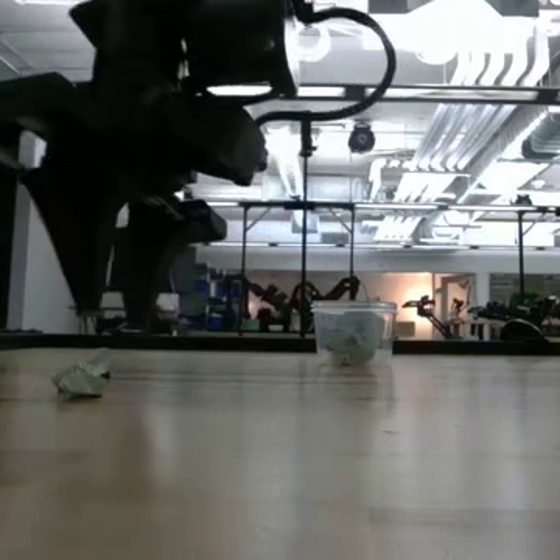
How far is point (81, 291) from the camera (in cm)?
27.2
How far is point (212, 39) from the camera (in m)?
0.31
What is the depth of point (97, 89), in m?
0.31
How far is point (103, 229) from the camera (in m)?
0.27
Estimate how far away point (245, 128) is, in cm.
29.6
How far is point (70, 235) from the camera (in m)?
0.27
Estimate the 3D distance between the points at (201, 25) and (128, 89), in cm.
6.0
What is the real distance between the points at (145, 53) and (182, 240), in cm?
11.8
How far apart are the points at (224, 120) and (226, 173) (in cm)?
4.4
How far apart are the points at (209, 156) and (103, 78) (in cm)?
8.2
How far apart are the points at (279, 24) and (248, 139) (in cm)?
7.4
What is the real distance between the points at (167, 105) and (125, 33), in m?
0.06
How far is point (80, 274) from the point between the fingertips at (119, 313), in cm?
3.6
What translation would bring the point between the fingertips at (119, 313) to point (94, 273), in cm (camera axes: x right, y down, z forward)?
-0.2, -2.3, -2.8
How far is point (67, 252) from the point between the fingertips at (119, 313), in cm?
4.6
